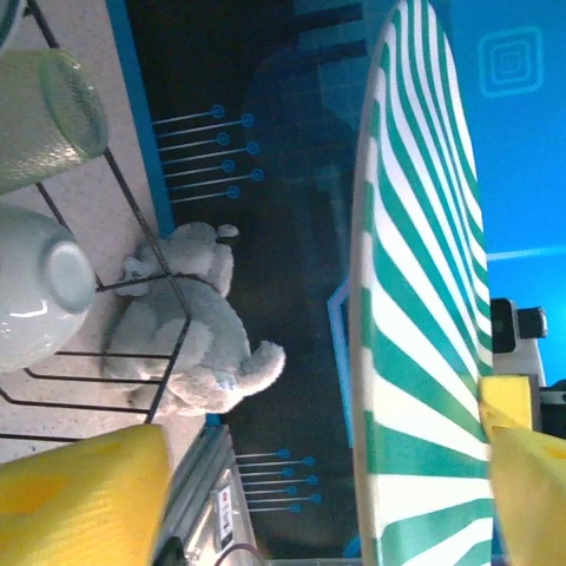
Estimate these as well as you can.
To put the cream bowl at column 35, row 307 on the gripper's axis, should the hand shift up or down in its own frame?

down

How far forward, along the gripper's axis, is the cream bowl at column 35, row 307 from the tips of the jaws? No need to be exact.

17 cm

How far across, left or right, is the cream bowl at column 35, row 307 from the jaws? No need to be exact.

18 cm to the left

